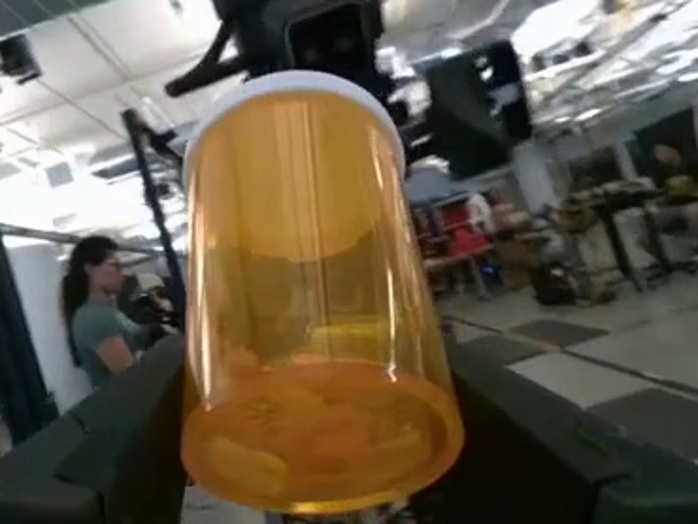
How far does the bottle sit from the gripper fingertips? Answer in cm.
2.3 centimetres

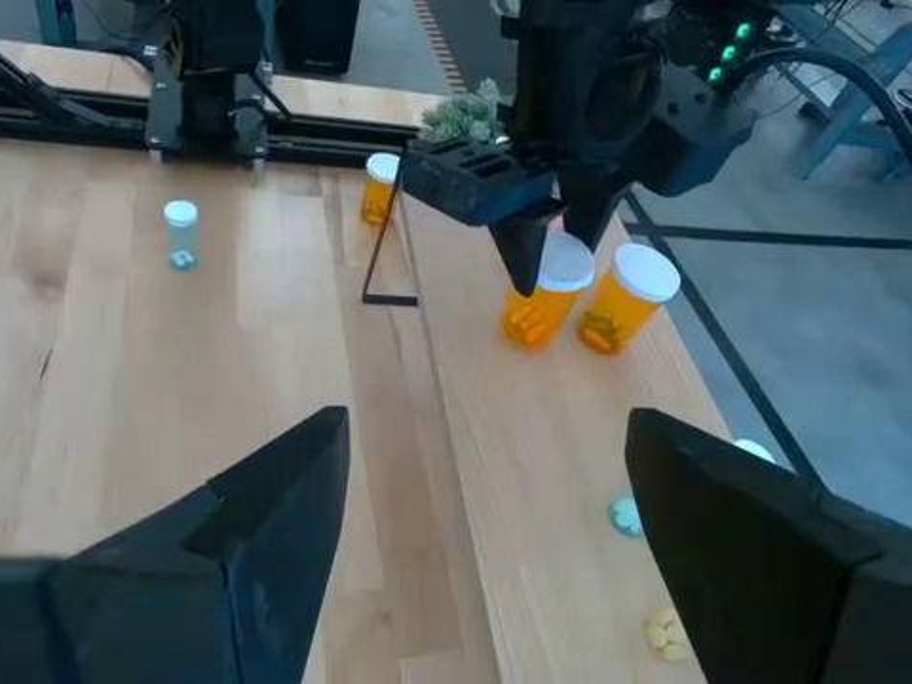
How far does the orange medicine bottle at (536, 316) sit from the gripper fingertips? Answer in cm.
28.8 centimetres

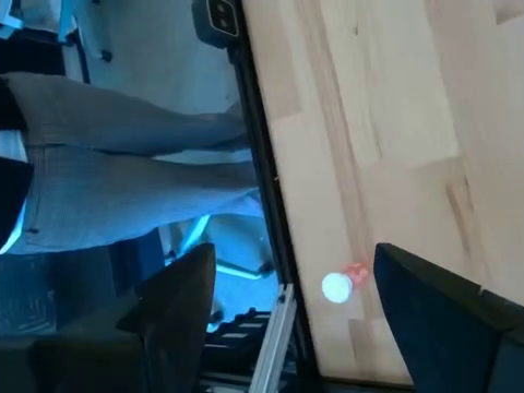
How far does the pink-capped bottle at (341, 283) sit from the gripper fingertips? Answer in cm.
21.1 centimetres

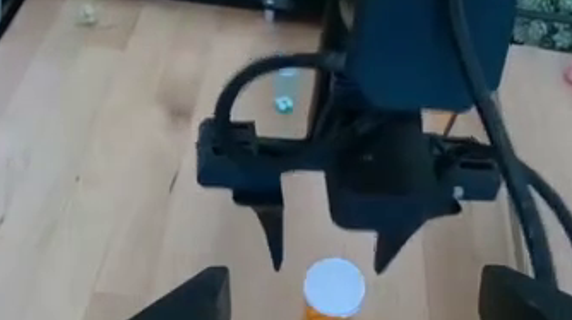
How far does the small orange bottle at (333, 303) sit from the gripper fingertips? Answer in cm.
29.6 centimetres

